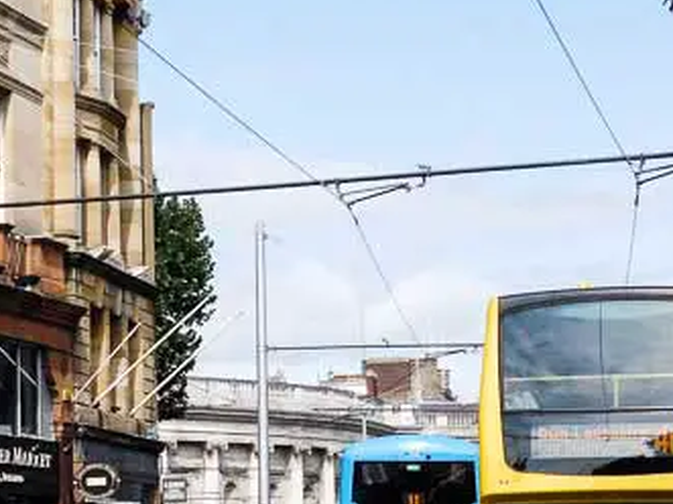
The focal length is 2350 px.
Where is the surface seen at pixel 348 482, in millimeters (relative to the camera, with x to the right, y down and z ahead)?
(183, 3463, 35288)

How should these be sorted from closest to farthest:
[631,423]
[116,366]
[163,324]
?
1. [631,423]
2. [116,366]
3. [163,324]

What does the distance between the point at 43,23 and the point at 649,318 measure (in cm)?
2880

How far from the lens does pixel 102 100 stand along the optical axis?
51814 millimetres

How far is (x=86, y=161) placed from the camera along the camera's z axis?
168 ft

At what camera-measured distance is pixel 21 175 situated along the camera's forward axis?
47033 millimetres

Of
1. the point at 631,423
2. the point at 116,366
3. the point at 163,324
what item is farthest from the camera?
the point at 163,324

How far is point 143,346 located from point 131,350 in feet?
3.09

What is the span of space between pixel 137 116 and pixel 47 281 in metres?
9.51

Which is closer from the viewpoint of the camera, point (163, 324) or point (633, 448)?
point (633, 448)

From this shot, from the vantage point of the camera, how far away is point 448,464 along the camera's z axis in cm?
3545

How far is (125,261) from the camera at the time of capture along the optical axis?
54.7 meters

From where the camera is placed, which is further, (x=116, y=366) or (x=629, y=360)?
(x=116, y=366)

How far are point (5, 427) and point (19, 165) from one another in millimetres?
5534

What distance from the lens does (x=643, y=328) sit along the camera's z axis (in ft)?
71.6

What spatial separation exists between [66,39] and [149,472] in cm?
1088

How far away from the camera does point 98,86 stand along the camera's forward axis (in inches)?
2049

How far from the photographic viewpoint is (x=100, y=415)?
51.0 m

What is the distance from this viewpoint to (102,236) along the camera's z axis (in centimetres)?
5297

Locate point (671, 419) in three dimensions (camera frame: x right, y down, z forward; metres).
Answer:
(3.03, 1.52, 21.39)

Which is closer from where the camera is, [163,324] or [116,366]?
[116,366]

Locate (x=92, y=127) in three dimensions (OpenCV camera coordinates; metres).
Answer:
(-5.30, -2.72, 51.01)

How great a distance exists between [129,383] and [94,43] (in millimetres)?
8207
